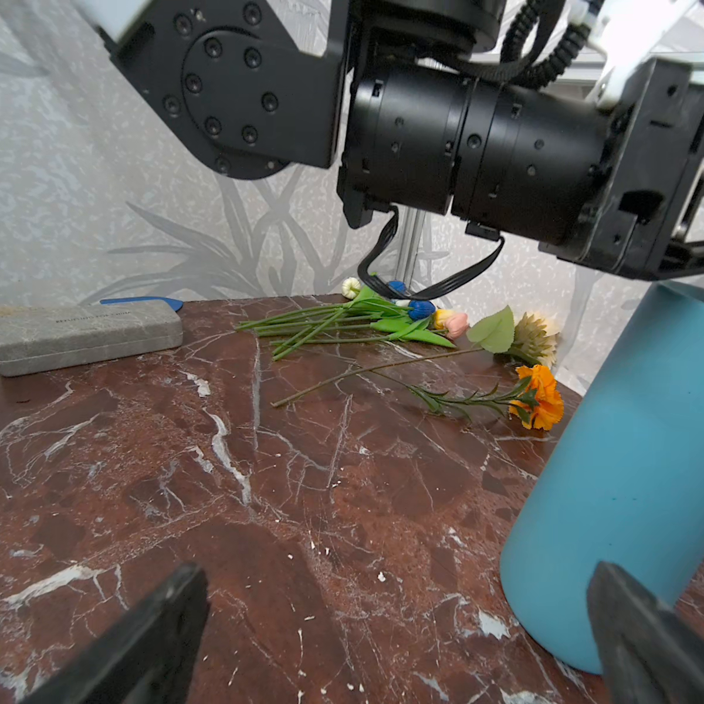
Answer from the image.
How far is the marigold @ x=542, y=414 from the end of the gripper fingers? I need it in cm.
My estimate: 41.6 centimeters.
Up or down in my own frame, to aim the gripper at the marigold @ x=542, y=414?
In the tool frame, the vertical direction toward the marigold @ x=542, y=414 is down.
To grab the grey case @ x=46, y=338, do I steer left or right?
I'd say left.
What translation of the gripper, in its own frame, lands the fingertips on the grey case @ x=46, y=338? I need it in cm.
Go 33.3 centimeters left, 7.2 centimeters down and 29.2 centimeters forward.
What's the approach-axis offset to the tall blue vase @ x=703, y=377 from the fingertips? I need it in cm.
9.0 centimeters from the fingertips.
